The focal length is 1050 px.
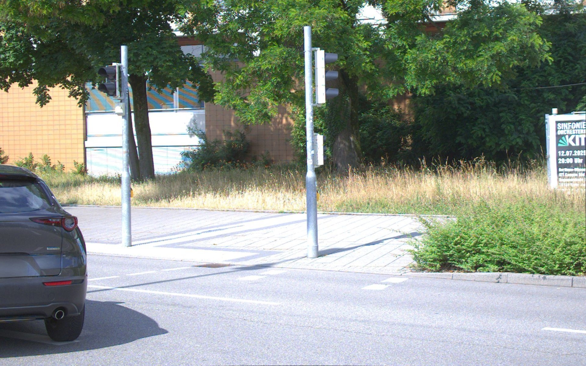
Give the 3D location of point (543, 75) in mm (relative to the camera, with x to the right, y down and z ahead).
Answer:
(7320, -3003, 30313)

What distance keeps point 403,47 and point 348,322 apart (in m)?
16.2

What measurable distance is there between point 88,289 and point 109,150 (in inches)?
1452

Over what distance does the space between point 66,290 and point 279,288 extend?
5.18 m

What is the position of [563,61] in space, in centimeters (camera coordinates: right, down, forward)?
(788, -339, 3023)

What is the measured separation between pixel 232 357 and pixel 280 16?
54.8 feet

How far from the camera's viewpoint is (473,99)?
3045 cm

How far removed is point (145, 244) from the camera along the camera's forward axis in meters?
18.6

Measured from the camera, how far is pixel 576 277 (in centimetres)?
1274

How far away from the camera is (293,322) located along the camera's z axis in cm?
1006

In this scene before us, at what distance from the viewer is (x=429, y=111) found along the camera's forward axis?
3605 centimetres

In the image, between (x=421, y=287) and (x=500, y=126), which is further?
(x=500, y=126)

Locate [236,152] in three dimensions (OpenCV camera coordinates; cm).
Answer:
(-212, -102, 4099)

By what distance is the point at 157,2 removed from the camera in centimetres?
2491

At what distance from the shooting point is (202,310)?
437 inches

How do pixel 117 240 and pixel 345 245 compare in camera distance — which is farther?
pixel 117 240

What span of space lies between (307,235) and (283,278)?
5109mm

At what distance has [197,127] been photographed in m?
42.6

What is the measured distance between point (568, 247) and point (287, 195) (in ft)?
43.3

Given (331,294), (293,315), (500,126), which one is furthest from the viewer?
(500,126)

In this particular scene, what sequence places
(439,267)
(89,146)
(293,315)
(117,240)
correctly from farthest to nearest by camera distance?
(89,146) → (117,240) → (439,267) → (293,315)

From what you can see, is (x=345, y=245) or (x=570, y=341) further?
(x=345, y=245)

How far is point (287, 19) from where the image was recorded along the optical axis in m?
24.1
